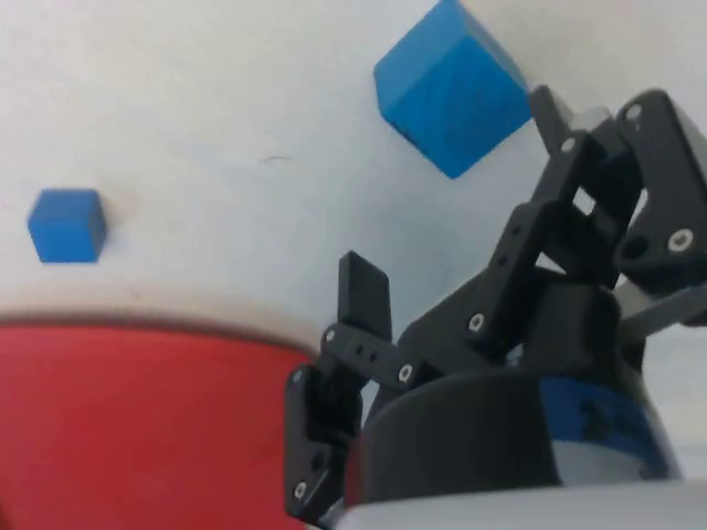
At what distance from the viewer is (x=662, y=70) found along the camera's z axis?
0.324m

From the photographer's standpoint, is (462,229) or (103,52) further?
(462,229)

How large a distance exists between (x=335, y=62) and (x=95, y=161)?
134 millimetres

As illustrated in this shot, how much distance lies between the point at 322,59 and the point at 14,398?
0.323m

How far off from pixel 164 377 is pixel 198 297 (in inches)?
3.10

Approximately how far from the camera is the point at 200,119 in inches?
13.08

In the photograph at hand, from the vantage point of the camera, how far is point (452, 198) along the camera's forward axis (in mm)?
369

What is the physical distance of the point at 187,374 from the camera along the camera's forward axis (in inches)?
17.91

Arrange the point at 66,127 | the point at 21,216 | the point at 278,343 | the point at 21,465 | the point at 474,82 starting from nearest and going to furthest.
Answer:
the point at 474,82 → the point at 66,127 → the point at 21,216 → the point at 278,343 → the point at 21,465

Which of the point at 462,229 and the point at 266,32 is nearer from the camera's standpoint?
the point at 266,32

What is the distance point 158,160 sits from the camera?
34.6 centimetres

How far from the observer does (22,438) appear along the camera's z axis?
19.51 inches

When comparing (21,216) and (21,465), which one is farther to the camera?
(21,465)

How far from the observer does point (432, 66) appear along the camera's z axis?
271mm

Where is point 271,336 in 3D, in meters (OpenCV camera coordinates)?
(-0.055, 0.039, 0.436)

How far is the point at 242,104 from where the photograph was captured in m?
0.328

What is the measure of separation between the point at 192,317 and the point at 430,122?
212mm

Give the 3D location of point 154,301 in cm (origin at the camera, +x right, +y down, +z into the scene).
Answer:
(-12.3, 1.5, 41.2)

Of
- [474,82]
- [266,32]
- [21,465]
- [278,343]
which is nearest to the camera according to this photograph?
[474,82]

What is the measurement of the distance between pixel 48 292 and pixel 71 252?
0.072 meters

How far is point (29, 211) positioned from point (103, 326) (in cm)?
7.5

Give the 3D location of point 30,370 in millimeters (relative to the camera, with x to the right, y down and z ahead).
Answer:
(-214, 62, 446)

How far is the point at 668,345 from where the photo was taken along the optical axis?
0.453 metres
